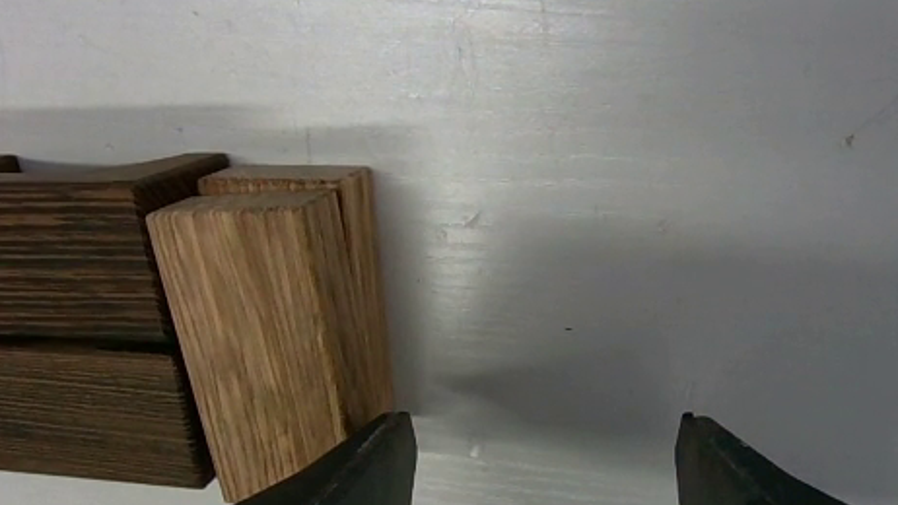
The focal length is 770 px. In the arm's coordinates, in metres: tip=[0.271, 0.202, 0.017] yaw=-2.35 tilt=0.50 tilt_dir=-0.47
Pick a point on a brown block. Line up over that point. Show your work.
Brown block: pixel (28, 406)
Spot straight below the gripper: (553, 398)
Gap right in the picture ~ -0.100 m
Gap up in the picture ~ 0.006 m
Picture right, in the arm's axes = (cos(yaw), sin(yaw)) = (cos(-2.35), sin(-2.35)) = (-0.703, -0.711)
Picture up, in the arm's axes = (-sin(yaw), cos(yaw)) = (0.711, -0.703)
Move = gap right * picture right + gap up * picture up = -0.100 * (-0.703, -0.711) + 0.006 * (0.711, -0.703) = (0.075, 0.067) m
Target = tip + move = (0.271, 0.202) + (0.075, 0.067) = (0.346, 0.269) m
Distance to move = sqrt(0.075**2 + 0.067**2) = 0.101 m
Lined up before the move (within 0.02 m)? 0.101 >= 0.02, so no
